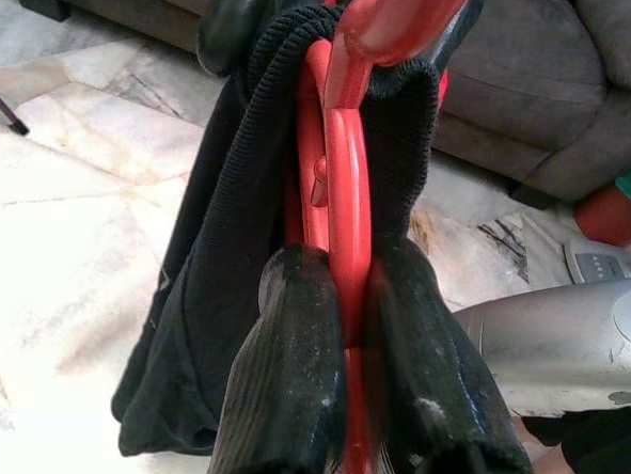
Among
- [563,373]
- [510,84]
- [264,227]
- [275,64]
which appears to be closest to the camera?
[275,64]

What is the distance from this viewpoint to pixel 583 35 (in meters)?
1.044

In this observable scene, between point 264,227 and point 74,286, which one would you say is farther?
point 74,286

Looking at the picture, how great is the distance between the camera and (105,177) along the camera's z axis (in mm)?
964

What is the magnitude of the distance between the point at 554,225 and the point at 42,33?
1.610m

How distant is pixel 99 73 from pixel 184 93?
0.728ft

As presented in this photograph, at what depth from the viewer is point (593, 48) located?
104.7 cm

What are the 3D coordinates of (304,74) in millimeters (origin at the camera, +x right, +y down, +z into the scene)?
(-3, -39, 102)

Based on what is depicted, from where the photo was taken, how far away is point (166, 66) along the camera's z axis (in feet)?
3.995

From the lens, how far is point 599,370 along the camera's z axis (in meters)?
0.294

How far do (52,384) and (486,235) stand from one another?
1121 mm

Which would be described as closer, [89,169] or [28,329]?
[28,329]

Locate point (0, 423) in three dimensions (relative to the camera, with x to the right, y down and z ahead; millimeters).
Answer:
(-495, 293, 667)

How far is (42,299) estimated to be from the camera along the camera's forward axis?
78.6 cm

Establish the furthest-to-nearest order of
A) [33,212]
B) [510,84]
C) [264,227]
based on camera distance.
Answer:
[510,84] > [33,212] > [264,227]

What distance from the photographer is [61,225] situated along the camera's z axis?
2.870ft

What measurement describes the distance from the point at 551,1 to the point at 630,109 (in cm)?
33.3

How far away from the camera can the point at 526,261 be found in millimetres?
1255

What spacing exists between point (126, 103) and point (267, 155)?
3.726ft

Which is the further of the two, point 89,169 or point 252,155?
point 89,169

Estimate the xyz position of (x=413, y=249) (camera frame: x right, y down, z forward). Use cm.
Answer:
(1.8, 0.2, 8.1)

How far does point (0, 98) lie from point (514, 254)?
1.345 meters

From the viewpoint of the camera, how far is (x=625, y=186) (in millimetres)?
1246
